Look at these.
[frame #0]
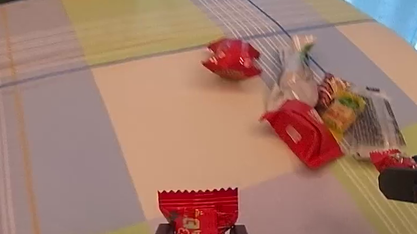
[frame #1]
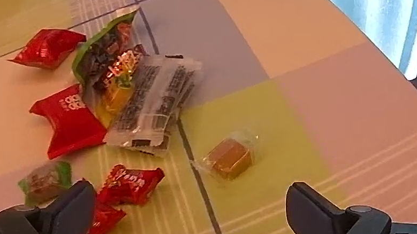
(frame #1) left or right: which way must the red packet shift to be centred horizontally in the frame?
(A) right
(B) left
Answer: (A) right
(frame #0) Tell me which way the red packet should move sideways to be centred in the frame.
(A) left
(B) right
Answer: (A) left
